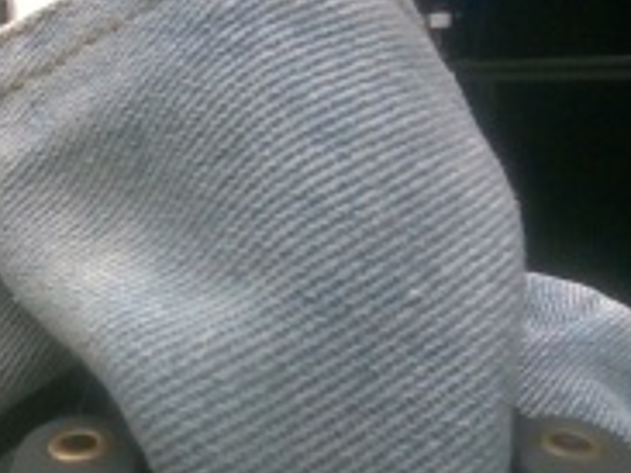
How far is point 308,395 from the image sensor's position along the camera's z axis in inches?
2.57

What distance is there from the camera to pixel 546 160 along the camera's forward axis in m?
1.18

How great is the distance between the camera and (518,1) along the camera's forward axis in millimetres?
1224

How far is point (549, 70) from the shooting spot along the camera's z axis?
1157 mm

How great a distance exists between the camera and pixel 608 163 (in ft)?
3.63

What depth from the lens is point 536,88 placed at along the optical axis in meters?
1.18

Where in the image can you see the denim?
(239, 295)
